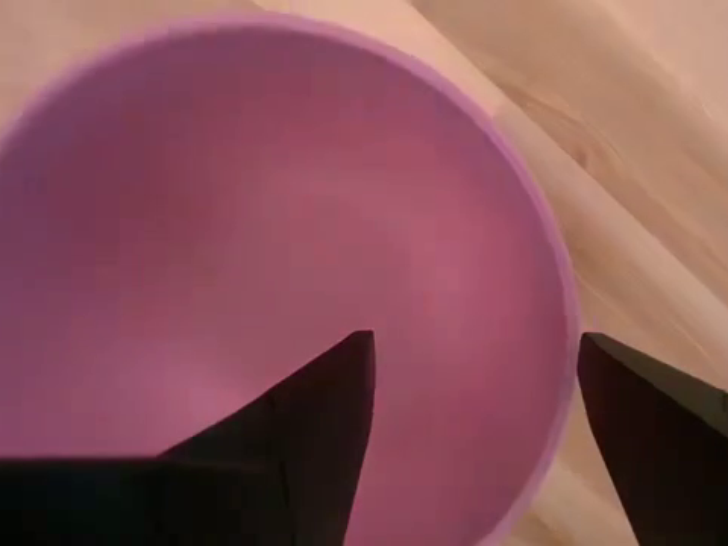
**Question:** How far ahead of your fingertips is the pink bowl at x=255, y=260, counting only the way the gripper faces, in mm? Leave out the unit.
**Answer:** 77

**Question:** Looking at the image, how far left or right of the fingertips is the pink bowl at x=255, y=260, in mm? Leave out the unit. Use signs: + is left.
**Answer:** 77

